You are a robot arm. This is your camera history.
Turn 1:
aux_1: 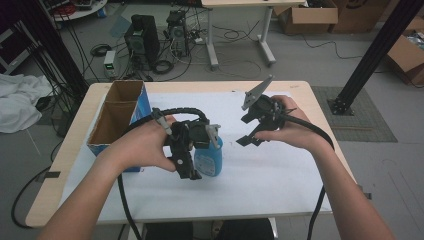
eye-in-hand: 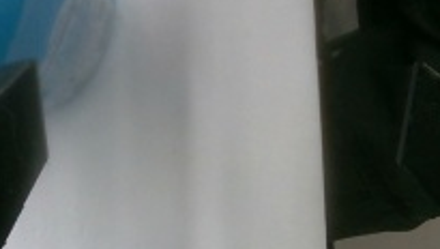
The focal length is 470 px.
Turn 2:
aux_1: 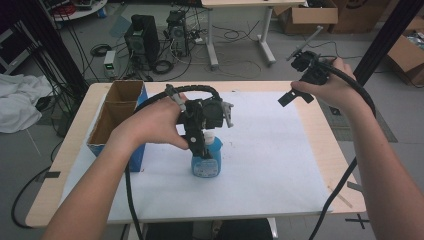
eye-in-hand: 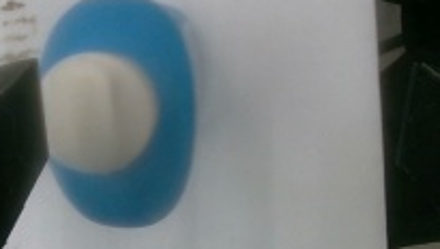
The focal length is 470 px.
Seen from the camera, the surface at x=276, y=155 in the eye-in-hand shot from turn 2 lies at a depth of 321 mm.
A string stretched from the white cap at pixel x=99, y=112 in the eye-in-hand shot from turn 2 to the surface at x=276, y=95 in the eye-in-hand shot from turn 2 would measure 209 mm.
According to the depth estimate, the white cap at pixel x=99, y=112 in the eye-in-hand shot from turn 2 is 116 mm from the camera.
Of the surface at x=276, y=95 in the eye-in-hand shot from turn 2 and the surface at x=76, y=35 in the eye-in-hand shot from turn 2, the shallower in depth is the surface at x=76, y=35 in the eye-in-hand shot from turn 2.
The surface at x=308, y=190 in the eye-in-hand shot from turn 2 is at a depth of 327 mm.
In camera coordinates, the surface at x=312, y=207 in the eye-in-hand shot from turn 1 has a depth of 300 mm.
